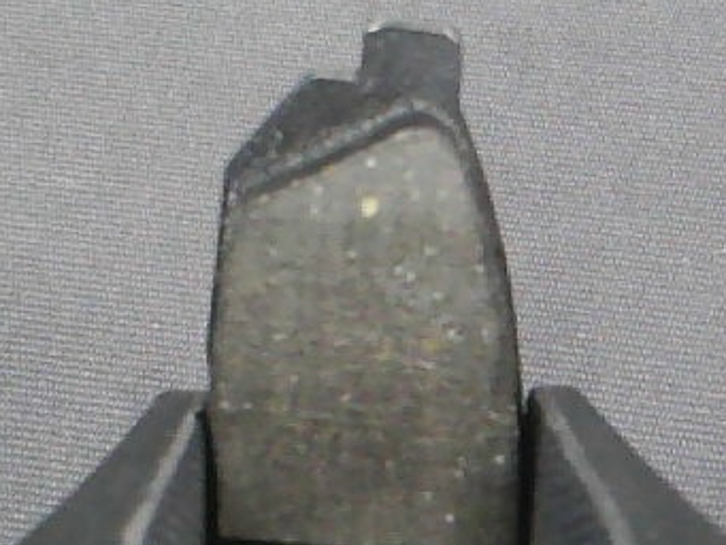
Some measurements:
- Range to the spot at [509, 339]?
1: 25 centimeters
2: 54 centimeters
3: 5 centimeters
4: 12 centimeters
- 4
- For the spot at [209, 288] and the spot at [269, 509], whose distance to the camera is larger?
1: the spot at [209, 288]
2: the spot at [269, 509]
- 1
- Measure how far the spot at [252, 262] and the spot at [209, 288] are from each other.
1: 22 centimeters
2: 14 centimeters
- 1
